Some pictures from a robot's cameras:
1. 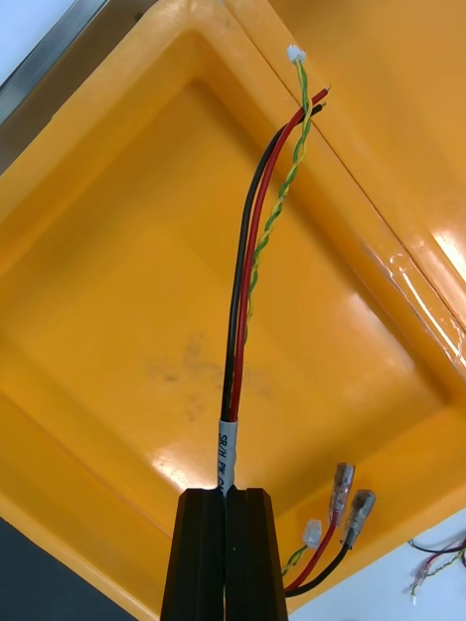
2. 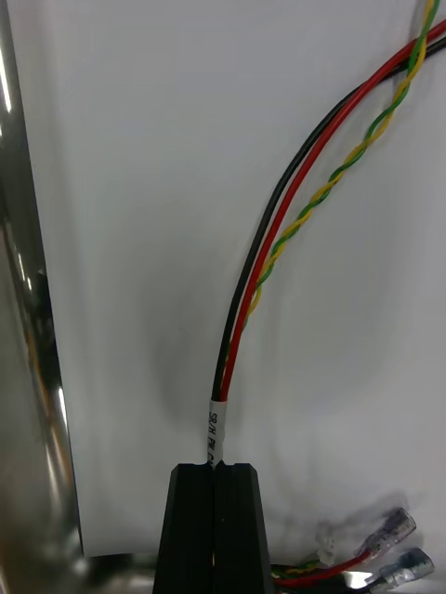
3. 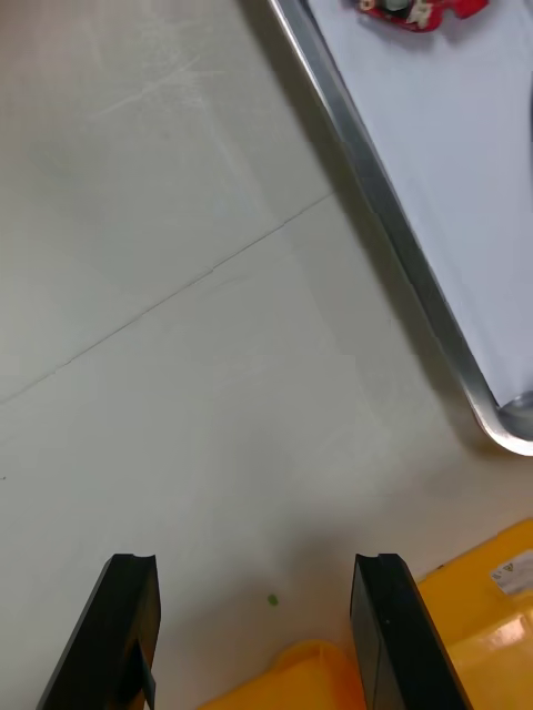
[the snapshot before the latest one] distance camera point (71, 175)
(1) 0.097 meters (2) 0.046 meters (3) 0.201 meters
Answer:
(1) 0.097 meters
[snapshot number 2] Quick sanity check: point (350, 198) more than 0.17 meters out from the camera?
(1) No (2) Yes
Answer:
(1) No
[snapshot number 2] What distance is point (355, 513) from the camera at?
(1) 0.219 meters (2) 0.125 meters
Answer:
(2) 0.125 meters
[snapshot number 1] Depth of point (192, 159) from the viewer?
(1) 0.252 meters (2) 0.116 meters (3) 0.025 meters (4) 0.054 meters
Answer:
(1) 0.252 meters
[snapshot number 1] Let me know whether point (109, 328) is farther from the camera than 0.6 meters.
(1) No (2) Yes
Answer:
(1) No
